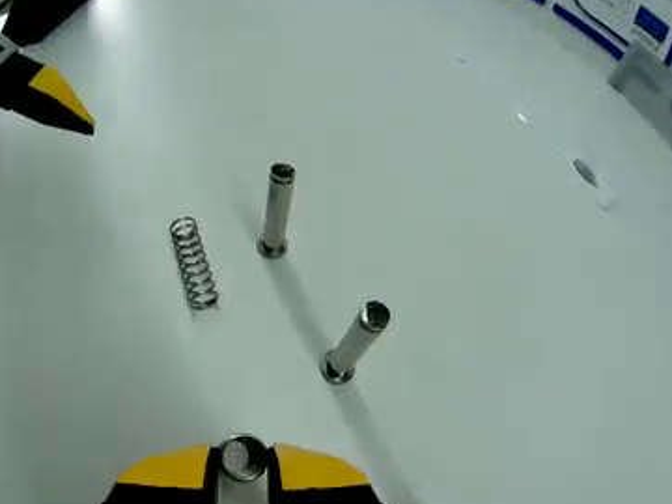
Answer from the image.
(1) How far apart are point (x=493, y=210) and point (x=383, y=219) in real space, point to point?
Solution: I get 10.1 cm.
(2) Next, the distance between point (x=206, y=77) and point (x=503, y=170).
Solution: 28.1 cm
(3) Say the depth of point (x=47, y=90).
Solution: Point (x=47, y=90) sits about 15.3 cm away.
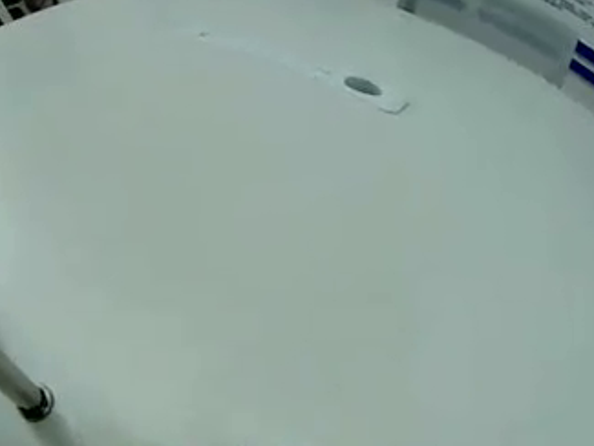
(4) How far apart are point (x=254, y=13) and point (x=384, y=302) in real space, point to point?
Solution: I get 52.8 cm.
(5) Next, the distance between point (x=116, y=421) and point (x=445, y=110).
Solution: 39.9 cm
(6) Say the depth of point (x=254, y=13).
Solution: Point (x=254, y=13) sits about 55.0 cm away.
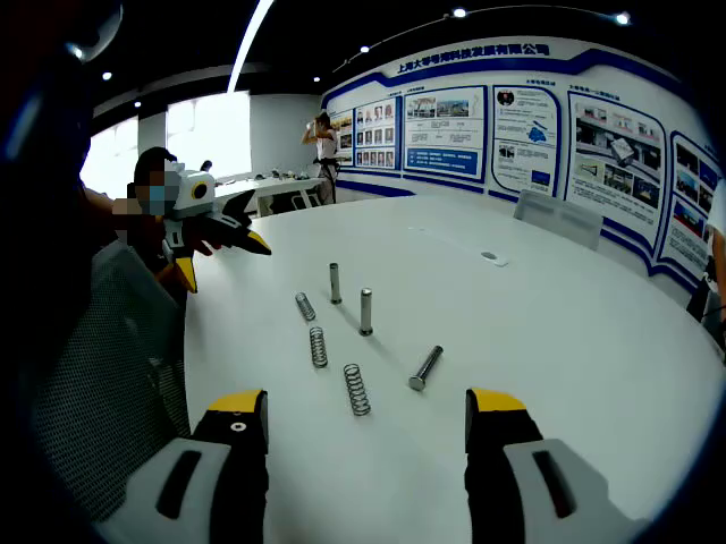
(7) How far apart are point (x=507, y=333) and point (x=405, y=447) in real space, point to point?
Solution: I get 20.5 cm.
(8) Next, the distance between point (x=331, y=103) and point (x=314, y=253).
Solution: 438.2 cm
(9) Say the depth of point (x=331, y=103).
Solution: Point (x=331, y=103) sits about 348.9 cm away.
